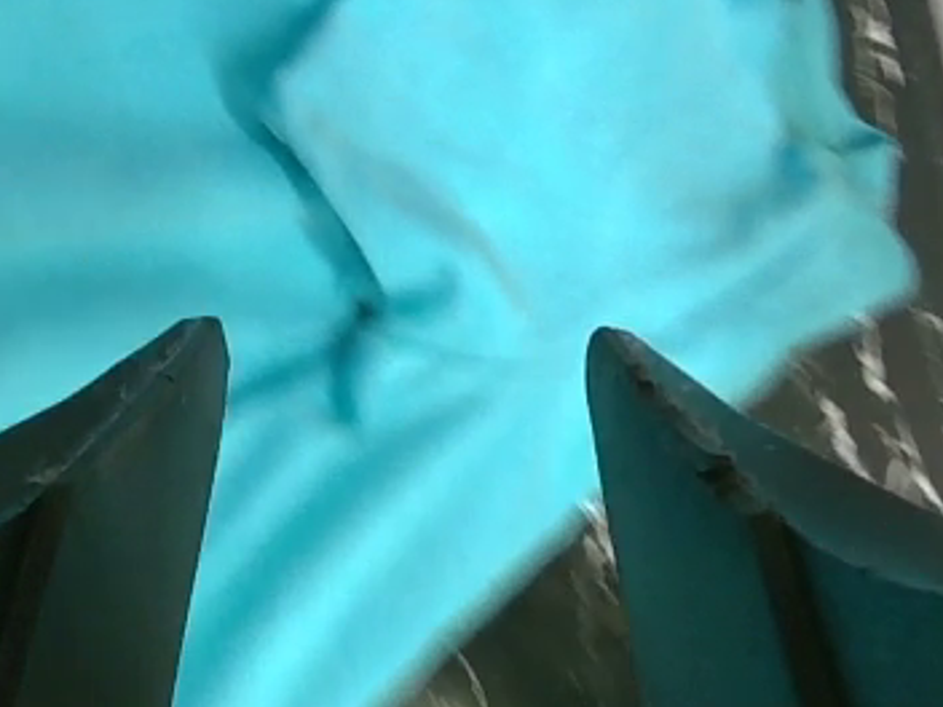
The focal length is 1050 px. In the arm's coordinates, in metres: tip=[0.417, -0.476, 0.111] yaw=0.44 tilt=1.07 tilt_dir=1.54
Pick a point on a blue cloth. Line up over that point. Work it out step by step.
Blue cloth: at (429, 76)
Going straight down, the gripper lands at: (134, 320)
Offset right in the picture ≈ 0.069 m
Offset up in the picture ≈ 0.058 m
Picture right, in the arm's axes = (cos(yaw), sin(yaw)) = (cos(0.44), sin(0.44)) = (0.905, 0.426)
Picture up, in the arm's axes = (-sin(yaw), cos(yaw)) = (-0.426, 0.905)
Move = offset right × picture right + offset up × picture up = 0.069 × (0.905, 0.426) + 0.058 × (-0.426, 0.905) = (0.038, 0.082) m
New position = tip + move = (0.417, -0.476) + (0.038, 0.082) = (0.455, -0.394) m
Distance to move = √(0.038² + 0.082²) = 0.090 m
Lined up before the move (within 0.02 m)? 0.090 ≥ 0.02, so no
